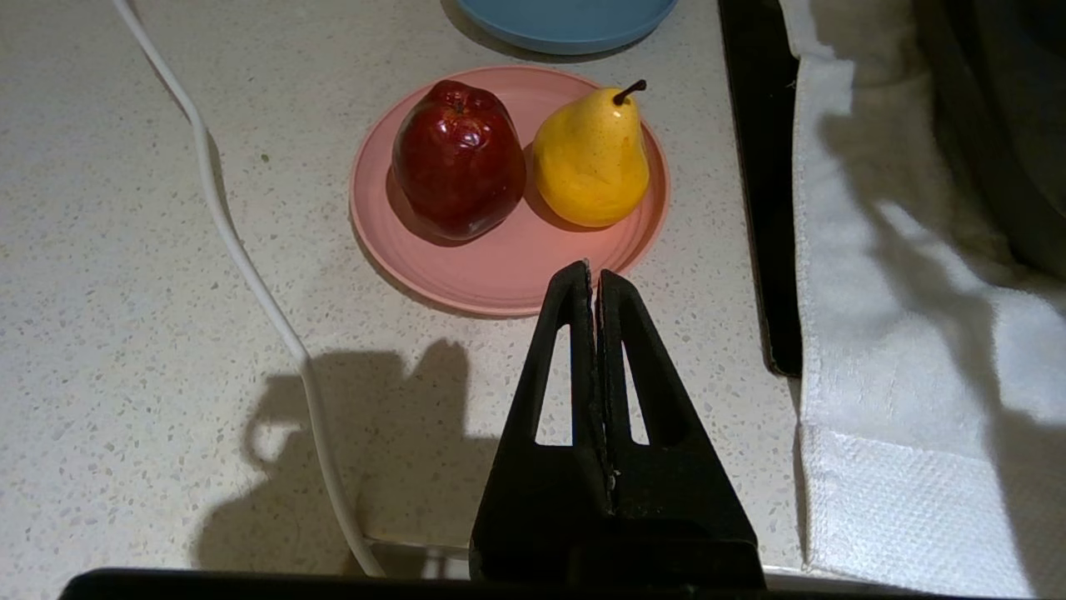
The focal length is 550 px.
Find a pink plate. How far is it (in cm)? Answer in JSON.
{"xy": [483, 276], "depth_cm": 32.4}
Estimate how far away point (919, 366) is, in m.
0.303
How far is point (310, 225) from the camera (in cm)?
34.0
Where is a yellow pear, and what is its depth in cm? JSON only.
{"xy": [590, 161], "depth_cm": 29.3}
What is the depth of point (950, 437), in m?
0.286
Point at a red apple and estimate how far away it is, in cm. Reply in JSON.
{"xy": [456, 151], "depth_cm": 27.2}
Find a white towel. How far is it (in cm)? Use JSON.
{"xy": [934, 398], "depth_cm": 29.5}
